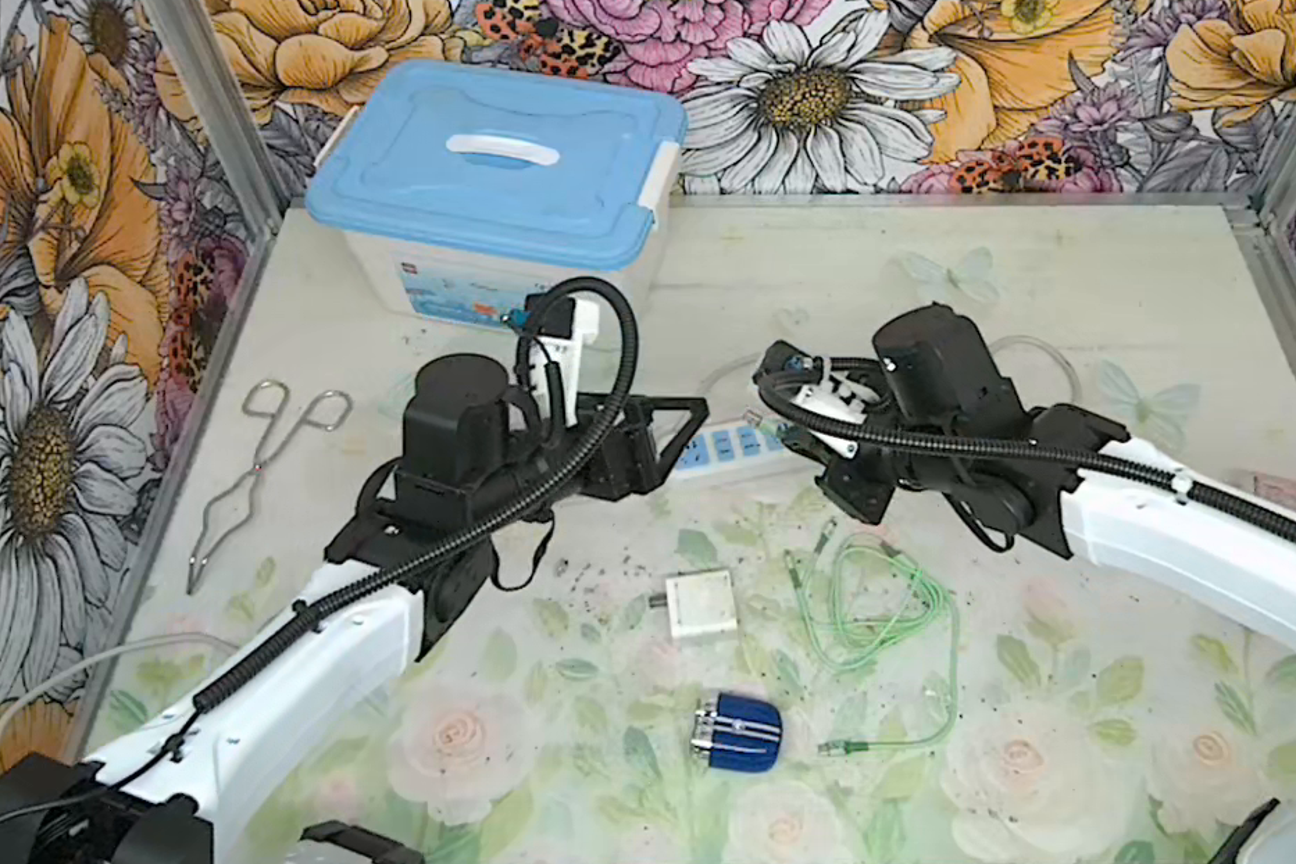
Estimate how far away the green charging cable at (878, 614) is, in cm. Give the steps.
Real size ≈ 13.0 cm
Edges: (804, 626), (952, 603)
Size in the image = √((952 - 804)² + (626 - 603)²) = 150 px
Focal length ≈ 1060 px
Depth = focal length · real size / size in the image = 1060 · 13.0 / 150 = 91.9 cm
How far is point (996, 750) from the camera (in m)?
0.849
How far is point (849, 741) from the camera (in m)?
0.848
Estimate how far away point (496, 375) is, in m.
0.662
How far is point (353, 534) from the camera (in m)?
0.626
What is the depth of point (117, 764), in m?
0.448
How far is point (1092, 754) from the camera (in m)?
0.851
